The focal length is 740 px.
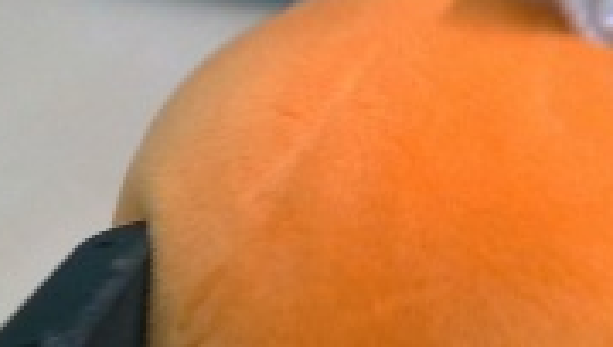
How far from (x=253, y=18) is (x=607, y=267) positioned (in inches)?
9.87

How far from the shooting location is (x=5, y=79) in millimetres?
269

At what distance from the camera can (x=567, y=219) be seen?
82 mm

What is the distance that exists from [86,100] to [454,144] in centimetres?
20.1

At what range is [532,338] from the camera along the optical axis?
7.5 centimetres

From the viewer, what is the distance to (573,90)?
3.70 inches

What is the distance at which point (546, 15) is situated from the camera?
10.7cm

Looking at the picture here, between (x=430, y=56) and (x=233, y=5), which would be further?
(x=233, y=5)

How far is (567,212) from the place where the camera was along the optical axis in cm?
8.2

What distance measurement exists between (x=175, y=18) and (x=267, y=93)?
0.735 feet

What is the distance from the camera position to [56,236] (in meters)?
0.214

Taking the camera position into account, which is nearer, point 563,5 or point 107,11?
point 563,5

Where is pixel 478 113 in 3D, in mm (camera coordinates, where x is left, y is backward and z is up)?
(-21, -89, 7)

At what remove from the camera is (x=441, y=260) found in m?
0.079

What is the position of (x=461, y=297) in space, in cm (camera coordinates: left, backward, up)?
(-1.7, -7.7, -1.3)

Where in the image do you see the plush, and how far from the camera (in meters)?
(423, 284), 0.078 meters

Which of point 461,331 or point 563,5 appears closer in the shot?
point 461,331
